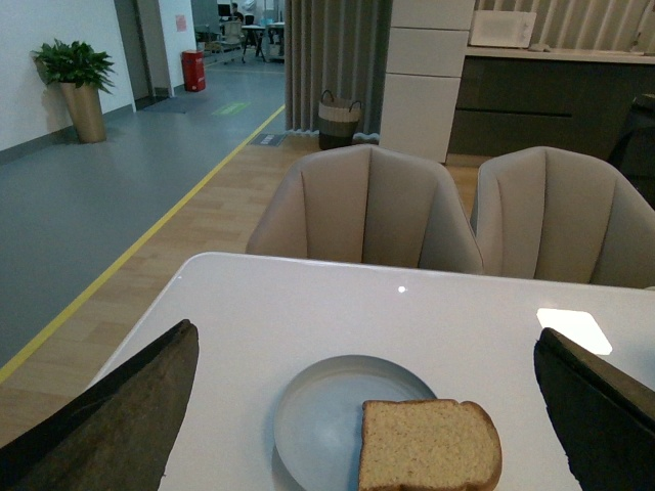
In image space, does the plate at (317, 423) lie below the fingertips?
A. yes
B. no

A

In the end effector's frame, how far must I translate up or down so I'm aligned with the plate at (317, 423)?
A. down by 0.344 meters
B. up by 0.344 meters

A

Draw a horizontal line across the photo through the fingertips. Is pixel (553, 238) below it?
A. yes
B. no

B

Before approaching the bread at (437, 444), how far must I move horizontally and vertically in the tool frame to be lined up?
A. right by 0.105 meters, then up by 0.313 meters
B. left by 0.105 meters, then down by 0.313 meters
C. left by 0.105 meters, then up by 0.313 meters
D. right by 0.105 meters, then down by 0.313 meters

D

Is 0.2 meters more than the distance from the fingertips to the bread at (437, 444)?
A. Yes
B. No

B

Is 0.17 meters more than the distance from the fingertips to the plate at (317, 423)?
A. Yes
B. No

B

